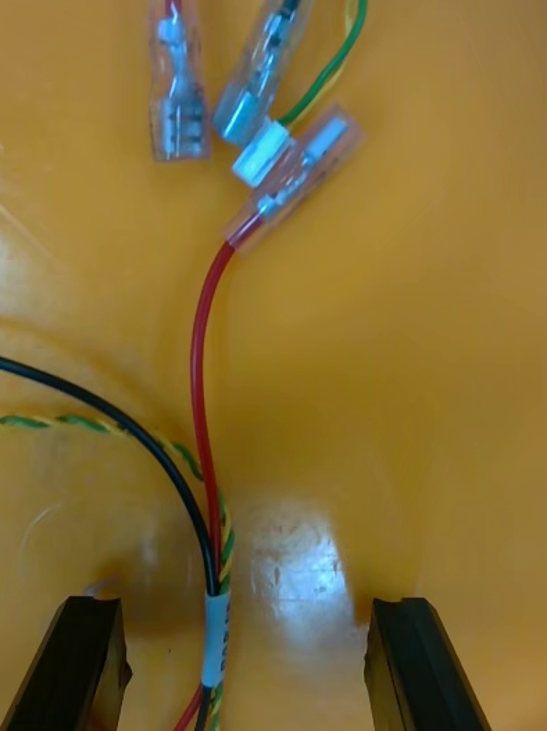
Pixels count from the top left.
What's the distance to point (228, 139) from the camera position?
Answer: 7.1 cm.
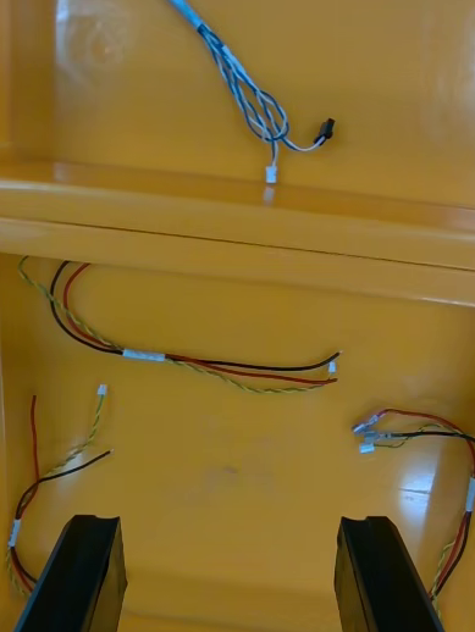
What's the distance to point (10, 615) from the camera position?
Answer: 33.8 cm.
